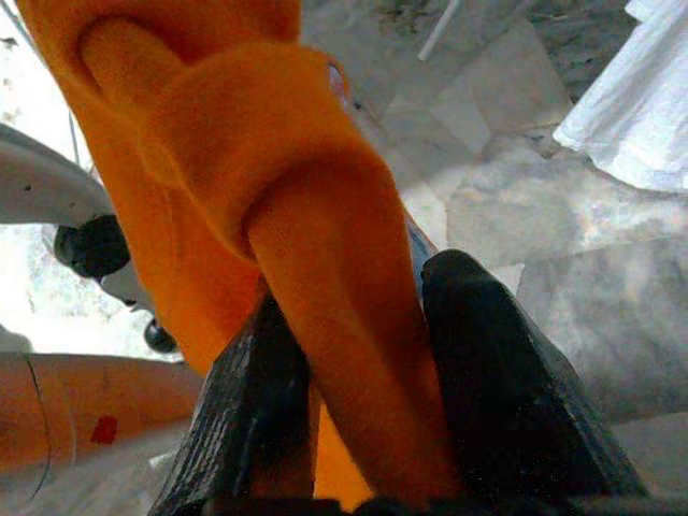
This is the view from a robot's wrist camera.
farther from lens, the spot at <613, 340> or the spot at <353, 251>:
The spot at <613, 340>
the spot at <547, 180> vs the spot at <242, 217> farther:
The spot at <547, 180>
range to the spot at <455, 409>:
68 millimeters
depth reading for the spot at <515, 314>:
66 millimeters
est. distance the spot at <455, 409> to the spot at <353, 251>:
30 millimeters
